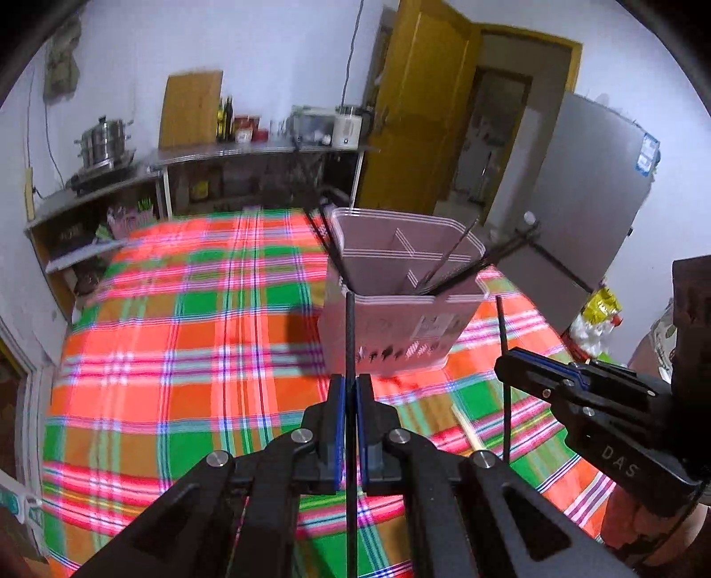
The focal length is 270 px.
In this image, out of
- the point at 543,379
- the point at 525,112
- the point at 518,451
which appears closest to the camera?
the point at 543,379

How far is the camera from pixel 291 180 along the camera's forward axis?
1508 mm

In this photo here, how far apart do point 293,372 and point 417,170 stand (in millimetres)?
1872

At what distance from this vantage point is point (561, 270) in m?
0.928

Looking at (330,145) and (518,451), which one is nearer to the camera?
(518,451)

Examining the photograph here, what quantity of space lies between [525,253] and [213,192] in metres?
1.632

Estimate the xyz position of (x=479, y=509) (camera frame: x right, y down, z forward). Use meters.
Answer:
(0.033, 0.051, 0.051)

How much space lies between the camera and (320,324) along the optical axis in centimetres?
31.3

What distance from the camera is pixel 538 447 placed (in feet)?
0.773

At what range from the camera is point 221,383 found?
23.8cm

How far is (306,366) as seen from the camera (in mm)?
278

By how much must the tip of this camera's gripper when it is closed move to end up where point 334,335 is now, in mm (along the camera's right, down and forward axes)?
(-16, -11, 127)

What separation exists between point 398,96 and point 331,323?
1.629m

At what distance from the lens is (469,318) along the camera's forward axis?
25.9 cm

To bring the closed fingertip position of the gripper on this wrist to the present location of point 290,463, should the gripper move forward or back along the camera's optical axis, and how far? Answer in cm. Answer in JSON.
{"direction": "back", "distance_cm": 6.3}

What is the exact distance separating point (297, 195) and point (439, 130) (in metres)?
1.134

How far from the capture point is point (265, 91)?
3.677 feet

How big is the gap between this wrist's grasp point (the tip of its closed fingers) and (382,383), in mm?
159

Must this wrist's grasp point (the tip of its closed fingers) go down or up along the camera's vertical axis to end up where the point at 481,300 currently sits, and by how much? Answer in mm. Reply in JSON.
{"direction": "up", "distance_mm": 45}

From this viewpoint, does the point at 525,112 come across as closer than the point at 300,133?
No

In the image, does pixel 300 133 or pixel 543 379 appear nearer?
pixel 543 379

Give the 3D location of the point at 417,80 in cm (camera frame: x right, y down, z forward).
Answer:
(39.9, -141.1, 119.5)

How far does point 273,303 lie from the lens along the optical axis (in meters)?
0.328

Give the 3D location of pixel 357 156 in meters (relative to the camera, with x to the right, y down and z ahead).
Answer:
(0.030, -0.848, 1.330)

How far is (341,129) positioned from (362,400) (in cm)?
143.8

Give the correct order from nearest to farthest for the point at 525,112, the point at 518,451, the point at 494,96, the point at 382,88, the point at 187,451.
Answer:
1. the point at 187,451
2. the point at 518,451
3. the point at 382,88
4. the point at 525,112
5. the point at 494,96

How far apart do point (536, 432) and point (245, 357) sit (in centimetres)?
34.8
